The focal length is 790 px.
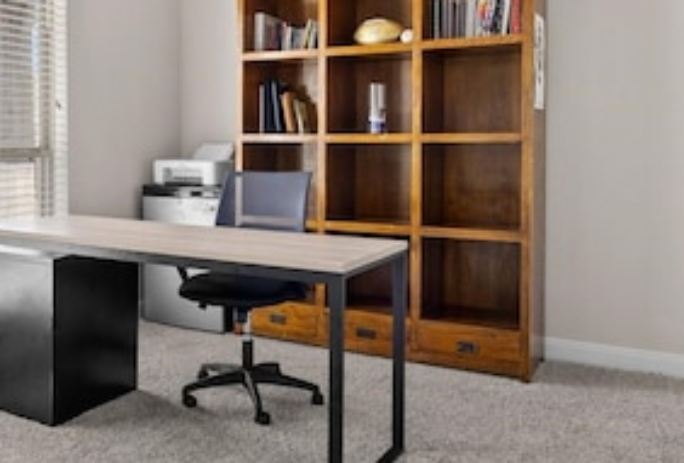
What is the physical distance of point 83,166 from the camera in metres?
4.07

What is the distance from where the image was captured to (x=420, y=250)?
13.0 feet

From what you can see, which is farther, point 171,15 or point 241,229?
point 171,15

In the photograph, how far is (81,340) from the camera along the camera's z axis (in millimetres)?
2996

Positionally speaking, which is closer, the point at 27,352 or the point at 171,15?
the point at 27,352

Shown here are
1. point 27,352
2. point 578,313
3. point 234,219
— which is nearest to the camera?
point 27,352

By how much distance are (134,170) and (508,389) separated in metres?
2.27

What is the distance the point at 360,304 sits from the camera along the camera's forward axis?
431 cm

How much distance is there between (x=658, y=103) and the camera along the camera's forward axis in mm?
3964

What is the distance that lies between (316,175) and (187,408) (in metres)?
1.58

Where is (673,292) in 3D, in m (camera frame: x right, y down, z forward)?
(1.46, 0.25, 4.05)

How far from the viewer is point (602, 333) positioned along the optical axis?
417 centimetres

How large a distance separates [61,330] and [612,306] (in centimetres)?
261

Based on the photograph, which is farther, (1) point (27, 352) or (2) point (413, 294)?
(2) point (413, 294)

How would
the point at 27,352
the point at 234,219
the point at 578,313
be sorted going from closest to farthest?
1. the point at 27,352
2. the point at 234,219
3. the point at 578,313

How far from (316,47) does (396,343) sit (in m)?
1.98

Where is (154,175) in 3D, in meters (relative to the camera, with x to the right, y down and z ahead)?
(-1.11, -0.33, 4.56)

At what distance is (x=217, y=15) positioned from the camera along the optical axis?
4.73 metres

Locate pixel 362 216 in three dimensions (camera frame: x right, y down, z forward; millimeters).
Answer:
(94, -89, 4501)

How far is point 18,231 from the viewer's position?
2880 millimetres

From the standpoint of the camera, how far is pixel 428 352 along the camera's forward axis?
3979 mm

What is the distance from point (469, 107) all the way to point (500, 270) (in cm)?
83

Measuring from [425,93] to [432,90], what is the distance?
0.38 feet
